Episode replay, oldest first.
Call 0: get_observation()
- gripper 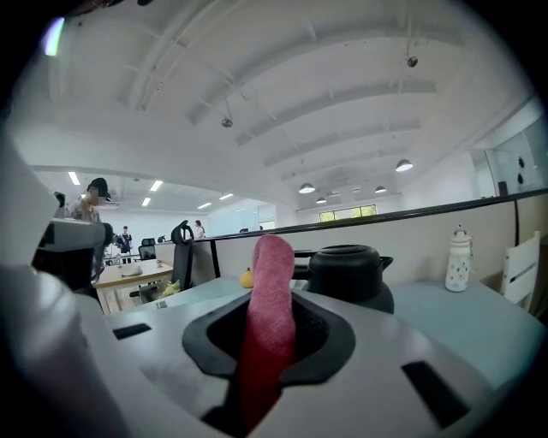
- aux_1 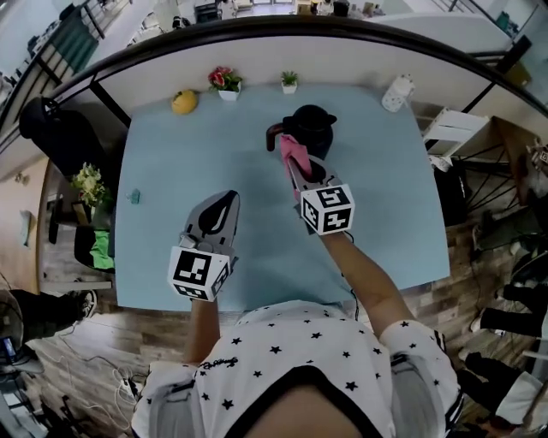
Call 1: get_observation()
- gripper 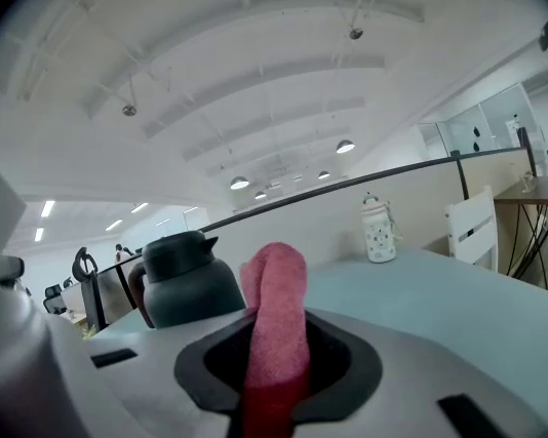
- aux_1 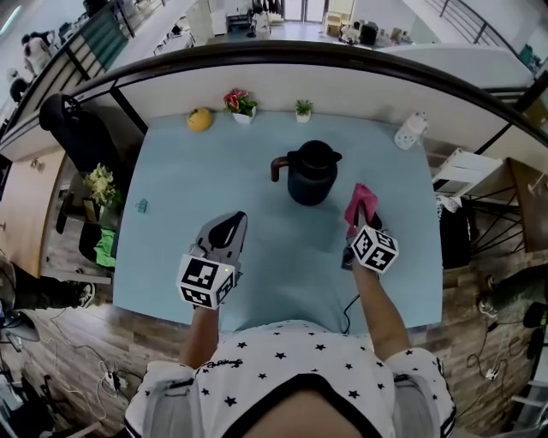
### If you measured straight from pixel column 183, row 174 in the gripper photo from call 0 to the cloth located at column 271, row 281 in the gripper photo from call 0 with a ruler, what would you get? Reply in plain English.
About 2.91 meters apart.

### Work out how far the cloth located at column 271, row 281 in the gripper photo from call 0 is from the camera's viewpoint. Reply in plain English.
The depth is 0.08 meters.

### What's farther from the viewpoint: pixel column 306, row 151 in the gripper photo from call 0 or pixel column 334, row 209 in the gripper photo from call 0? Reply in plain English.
Pixel column 334, row 209 in the gripper photo from call 0, by depth.

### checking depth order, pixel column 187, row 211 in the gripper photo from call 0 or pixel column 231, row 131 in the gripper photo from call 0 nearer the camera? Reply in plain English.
Pixel column 231, row 131 in the gripper photo from call 0 is closest.

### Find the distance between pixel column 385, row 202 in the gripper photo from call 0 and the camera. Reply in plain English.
The depth is 4.65 meters.

